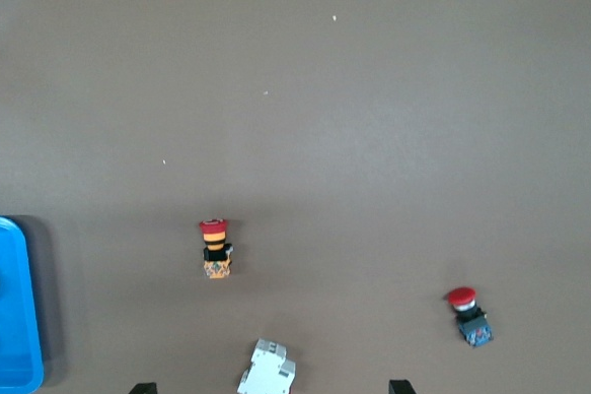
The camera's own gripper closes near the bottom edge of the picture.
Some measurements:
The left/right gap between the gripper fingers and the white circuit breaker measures 2.8 cm left.
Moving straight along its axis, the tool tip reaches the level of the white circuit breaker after 37.2 cm.
